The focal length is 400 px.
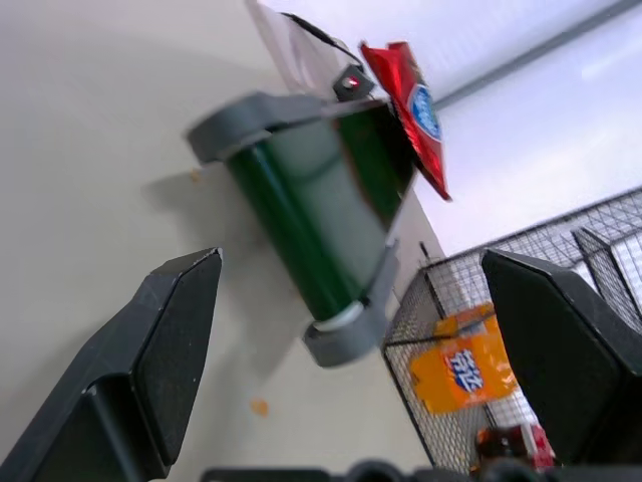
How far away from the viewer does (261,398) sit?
7.24 inches

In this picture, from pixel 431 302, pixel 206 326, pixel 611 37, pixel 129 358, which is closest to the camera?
pixel 129 358

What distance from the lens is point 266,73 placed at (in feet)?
1.070

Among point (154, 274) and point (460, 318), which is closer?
point (154, 274)

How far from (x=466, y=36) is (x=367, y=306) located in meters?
0.772

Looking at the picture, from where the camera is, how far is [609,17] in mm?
702

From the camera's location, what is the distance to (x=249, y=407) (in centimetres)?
17.5

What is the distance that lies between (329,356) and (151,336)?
0.349 ft

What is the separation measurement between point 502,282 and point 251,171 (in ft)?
0.310

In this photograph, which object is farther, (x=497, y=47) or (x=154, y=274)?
(x=497, y=47)

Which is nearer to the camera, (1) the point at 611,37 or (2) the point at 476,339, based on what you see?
(2) the point at 476,339

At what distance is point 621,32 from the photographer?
70.7 centimetres

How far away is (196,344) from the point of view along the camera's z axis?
85 mm

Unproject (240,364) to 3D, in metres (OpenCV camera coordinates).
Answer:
(-0.036, 0.056, 0.181)

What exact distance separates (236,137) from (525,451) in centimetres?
47.5

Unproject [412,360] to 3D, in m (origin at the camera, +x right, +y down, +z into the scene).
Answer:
(0.088, 0.113, 0.374)

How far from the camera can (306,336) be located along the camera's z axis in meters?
0.168

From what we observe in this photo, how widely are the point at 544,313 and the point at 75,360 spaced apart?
3.34 inches

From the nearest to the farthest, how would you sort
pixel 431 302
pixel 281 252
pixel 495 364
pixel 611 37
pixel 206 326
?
pixel 206 326, pixel 281 252, pixel 495 364, pixel 431 302, pixel 611 37

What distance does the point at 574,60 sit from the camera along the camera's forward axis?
73.7 cm

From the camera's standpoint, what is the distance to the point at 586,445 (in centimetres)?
6.7

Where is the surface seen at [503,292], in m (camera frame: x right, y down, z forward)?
(0.045, 0.012, 0.096)
